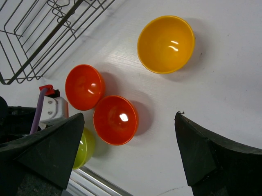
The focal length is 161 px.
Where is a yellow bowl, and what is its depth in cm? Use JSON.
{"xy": [165, 44], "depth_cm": 34.1}
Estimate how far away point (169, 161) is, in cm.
36.2
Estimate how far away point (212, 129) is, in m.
0.33
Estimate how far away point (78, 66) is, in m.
0.39
